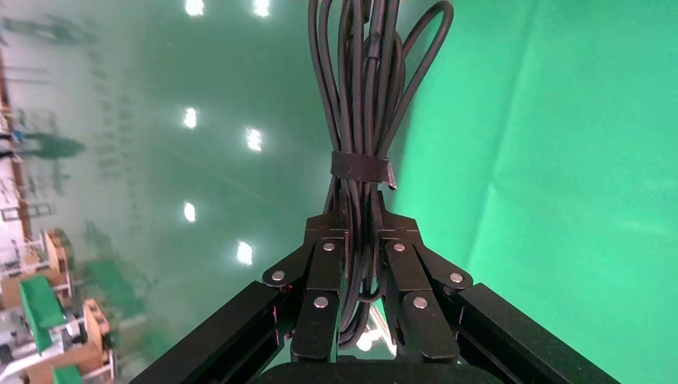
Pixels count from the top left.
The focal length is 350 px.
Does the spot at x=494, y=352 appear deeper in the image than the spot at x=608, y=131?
Nope.
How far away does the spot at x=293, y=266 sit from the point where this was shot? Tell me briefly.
About 4.6 inches from the camera.
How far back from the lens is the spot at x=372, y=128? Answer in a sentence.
The depth is 5.5 inches.
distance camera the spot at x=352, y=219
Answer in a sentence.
It's 5.9 inches away.
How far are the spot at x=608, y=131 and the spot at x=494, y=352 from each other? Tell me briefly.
Around 12.6 inches.
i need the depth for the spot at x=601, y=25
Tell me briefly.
Depth: 11.9 inches.
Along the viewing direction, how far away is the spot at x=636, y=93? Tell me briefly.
Roughly 11.7 inches from the viewpoint.
